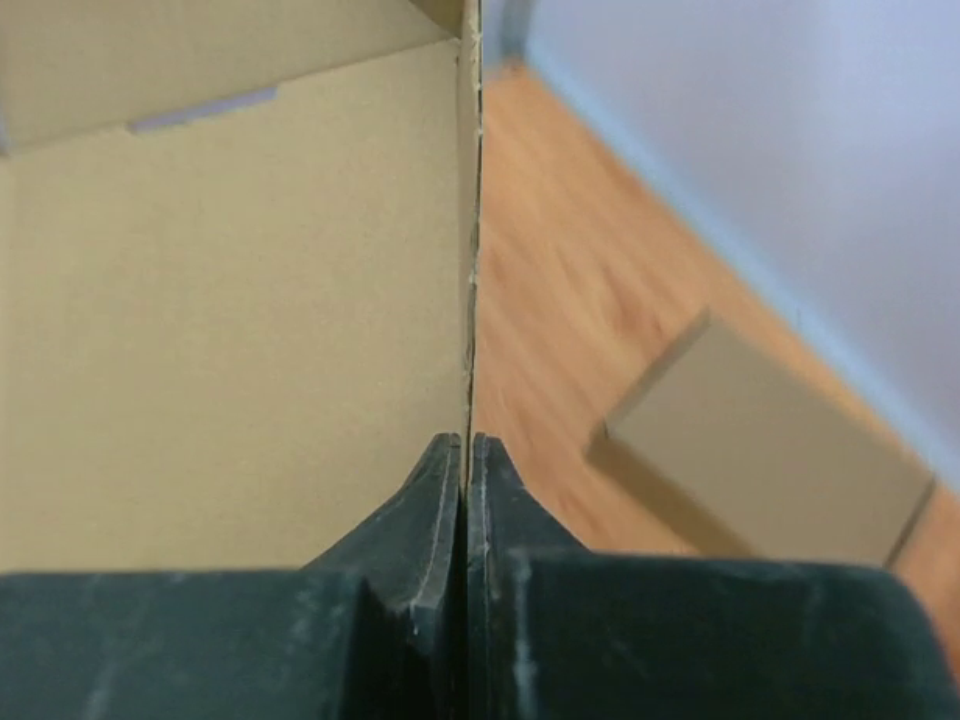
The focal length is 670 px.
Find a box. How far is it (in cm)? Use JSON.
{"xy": [730, 448], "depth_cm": 60.3}
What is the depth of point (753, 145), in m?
0.724
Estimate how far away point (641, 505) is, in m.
0.637
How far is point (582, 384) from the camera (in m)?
0.698
